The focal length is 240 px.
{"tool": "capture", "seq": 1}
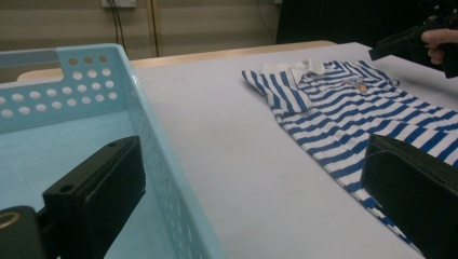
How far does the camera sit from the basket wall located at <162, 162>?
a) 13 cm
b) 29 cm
a
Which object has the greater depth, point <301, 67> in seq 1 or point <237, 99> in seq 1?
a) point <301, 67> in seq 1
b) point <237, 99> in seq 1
a
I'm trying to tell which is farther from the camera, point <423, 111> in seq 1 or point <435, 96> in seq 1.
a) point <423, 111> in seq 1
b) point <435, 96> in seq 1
b
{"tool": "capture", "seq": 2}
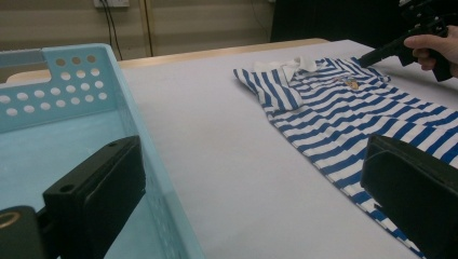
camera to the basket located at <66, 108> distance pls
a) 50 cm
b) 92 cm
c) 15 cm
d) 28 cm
d
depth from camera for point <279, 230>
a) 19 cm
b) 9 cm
a
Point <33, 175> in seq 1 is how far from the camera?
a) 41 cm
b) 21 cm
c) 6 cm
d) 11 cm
b
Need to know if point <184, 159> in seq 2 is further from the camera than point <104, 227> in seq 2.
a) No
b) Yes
b
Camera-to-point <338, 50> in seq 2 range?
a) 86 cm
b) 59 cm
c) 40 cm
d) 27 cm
b
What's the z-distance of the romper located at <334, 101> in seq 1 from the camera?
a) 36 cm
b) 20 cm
a
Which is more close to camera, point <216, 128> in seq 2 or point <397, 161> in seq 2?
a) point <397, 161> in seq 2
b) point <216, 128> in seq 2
a
